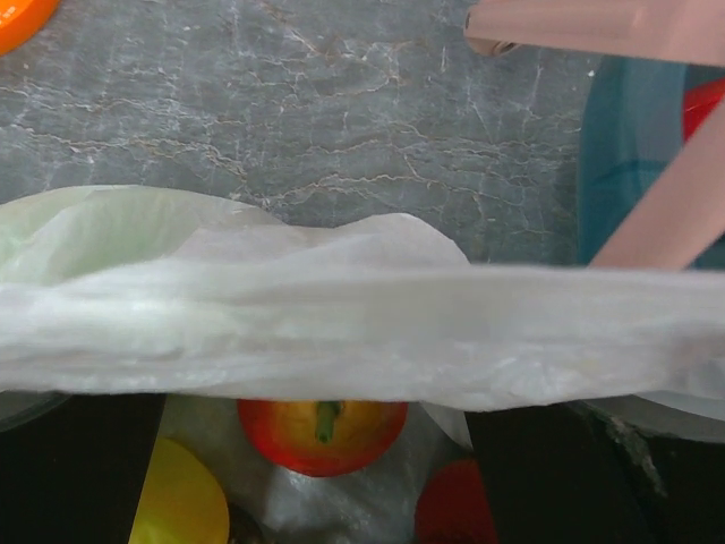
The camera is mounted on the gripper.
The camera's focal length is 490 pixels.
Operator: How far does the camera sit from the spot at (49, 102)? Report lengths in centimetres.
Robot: 19.9 centimetres from the camera.
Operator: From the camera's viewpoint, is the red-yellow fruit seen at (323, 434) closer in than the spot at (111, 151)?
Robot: yes
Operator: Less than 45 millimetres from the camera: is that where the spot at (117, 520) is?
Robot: no
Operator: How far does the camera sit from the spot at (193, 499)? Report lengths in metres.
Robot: Close to 0.147 metres.
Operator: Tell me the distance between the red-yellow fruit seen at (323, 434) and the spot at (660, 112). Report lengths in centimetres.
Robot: Just about 12.2 centimetres.
